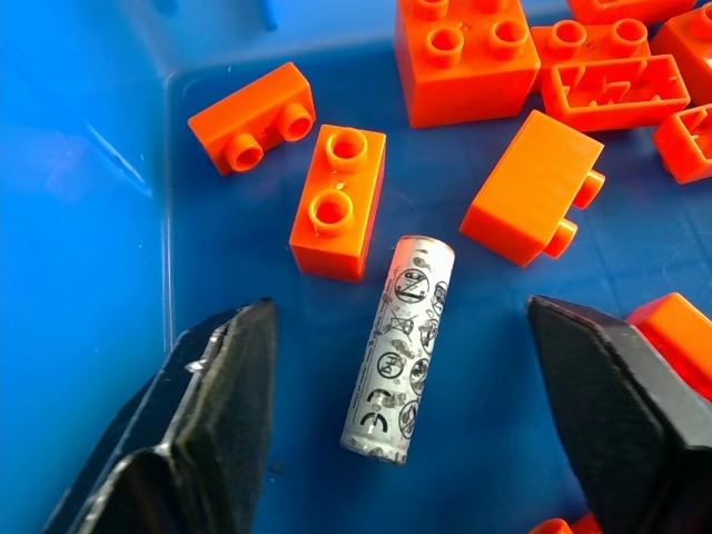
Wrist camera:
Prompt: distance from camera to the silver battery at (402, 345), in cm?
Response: ~9 centimeters

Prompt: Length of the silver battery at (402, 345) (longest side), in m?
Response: ~0.05 meters

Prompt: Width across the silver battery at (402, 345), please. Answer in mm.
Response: ~13 millimeters

